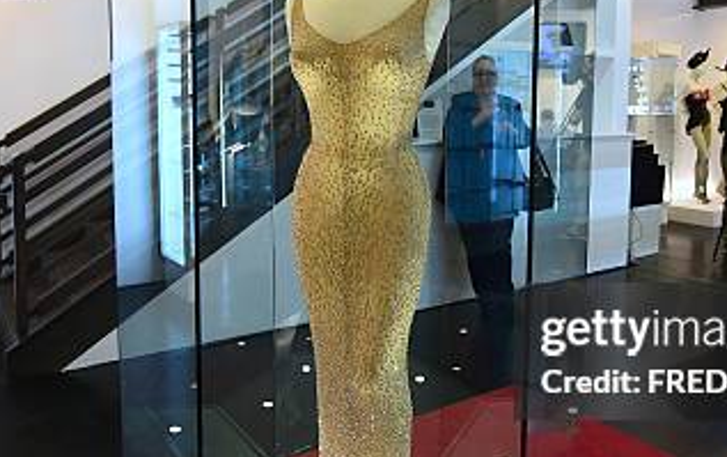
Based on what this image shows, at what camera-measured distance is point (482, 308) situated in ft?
10.3

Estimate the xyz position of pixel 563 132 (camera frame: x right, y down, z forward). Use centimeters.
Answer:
(71, -34, 262)

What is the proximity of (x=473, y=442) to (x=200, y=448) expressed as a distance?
1406 mm

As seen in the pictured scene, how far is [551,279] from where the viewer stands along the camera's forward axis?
3115 millimetres

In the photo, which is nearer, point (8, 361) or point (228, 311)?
point (228, 311)

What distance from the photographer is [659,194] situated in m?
6.53

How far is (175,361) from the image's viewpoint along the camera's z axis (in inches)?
83.1

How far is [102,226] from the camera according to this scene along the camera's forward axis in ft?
12.8

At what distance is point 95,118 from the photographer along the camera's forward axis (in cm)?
436

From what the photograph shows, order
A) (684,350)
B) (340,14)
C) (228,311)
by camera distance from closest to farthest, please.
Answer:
(340,14)
(228,311)
(684,350)

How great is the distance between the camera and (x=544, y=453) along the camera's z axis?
1851mm

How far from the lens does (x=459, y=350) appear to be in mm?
3255

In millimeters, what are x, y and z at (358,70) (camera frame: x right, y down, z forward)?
(-7, -279, 1301)

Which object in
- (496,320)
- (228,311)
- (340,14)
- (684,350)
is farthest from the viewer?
(684,350)

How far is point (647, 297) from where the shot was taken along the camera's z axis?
4624mm

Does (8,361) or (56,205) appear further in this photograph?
(56,205)

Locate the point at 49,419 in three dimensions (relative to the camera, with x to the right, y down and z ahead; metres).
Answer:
(-1.22, 0.74, 2.96)

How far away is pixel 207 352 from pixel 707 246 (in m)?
4.97

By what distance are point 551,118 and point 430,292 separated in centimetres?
83

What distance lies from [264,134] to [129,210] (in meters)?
0.63

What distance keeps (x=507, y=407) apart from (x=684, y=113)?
20.3 feet

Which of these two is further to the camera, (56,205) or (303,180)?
(56,205)

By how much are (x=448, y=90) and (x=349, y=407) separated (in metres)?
1.33
